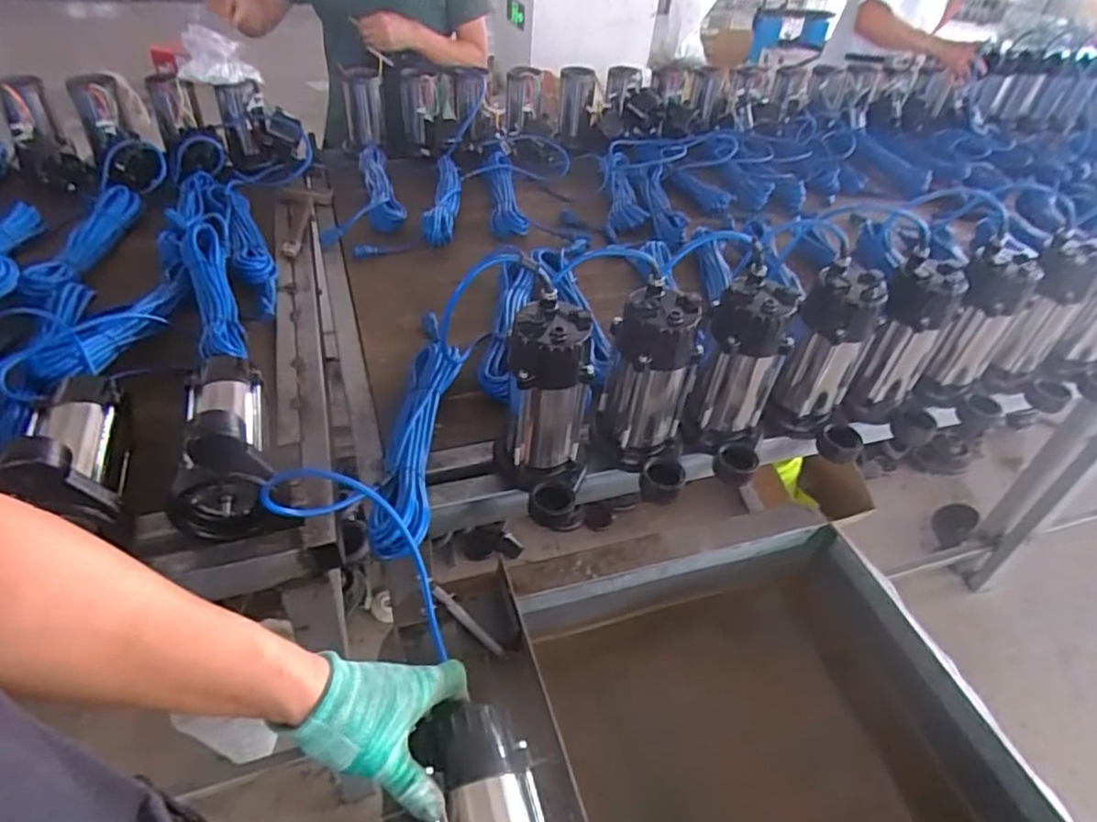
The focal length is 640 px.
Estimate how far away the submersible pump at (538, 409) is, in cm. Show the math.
Opposite edges: (554, 289), (533, 518)
True size ≈ 26.9 cm
Size in the image = √((554 − 533)² + (518 − 289)²) = 230 px
Depth = focal length × true size / size in the image = 640 × 26.9 / 230 = 74.9 cm
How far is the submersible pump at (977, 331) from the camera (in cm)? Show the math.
Opposite edges: (1004, 238), (921, 404)
True size ≈ 26.8 cm
Size in the image = √((1004 − 921)² + (404 − 238)²) = 186 px
Depth = focal length × true size / size in the image = 640 × 26.8 / 186 = 92.2 cm
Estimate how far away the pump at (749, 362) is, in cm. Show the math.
Opposite edges: (765, 267), (714, 461)
True size ≈ 25.4 cm
Size in the image = √((765 − 714)² + (461 − 267)²) = 201 px
Depth = focal length × true size / size in the image = 640 × 25.4 / 201 = 80.9 cm
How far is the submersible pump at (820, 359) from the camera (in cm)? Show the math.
Opposite edges: (860, 267), (788, 435)
True size ≈ 24.8 cm
Size in the image = √((860 − 788)² + (435 − 267)²) = 183 px
Depth = focal length × true size / size in the image = 640 × 24.8 / 183 = 86.7 cm
